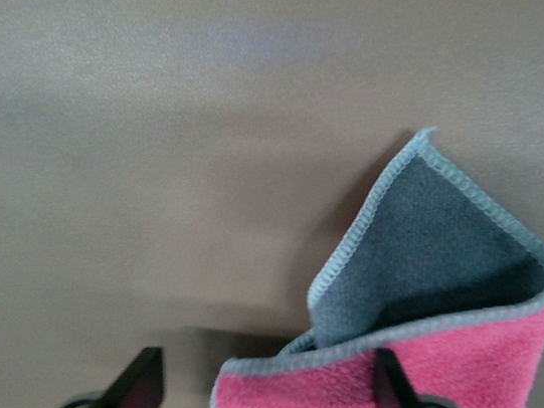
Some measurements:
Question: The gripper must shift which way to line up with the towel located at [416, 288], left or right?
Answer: right

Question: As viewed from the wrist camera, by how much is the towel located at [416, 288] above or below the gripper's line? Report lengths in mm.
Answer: up 31mm

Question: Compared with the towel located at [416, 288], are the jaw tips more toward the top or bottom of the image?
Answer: bottom

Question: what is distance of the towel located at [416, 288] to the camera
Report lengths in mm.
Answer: 163mm

